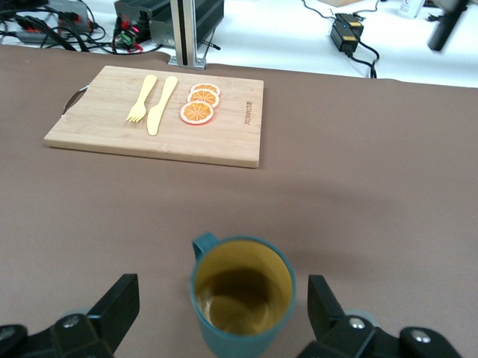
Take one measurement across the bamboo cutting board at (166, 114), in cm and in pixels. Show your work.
True size ≈ 32.3 cm
Endpoints: (73, 106), (261, 124)
Size in the image = sqrt((261 - 73)^2 + (124 - 106)^2) = 189 px
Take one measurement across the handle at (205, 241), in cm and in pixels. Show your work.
True size ≈ 2.3 cm
Endpoints: (194, 251), (213, 235)
Size in the image = sqrt((213 - 194)^2 + (251 - 235)^2) = 25 px
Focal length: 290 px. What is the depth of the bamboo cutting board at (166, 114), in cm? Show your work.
Depth = focal length * true size / size in the image = 290 * 32.3 / 189 = 49.6 cm
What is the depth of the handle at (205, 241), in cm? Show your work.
Depth = focal length * true size / size in the image = 290 * 2.3 / 25 = 26.7 cm
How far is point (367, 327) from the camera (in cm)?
10.2
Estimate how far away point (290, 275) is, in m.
0.227
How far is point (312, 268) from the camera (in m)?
0.334
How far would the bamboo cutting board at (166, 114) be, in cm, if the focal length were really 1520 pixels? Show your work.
Depth = focal length * true size / size in the image = 1520 * 32.3 / 189 = 259.8 cm
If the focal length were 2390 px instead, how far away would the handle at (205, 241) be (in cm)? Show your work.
Depth = focal length * true size / size in the image = 2390 * 2.3 / 25 = 219.9 cm
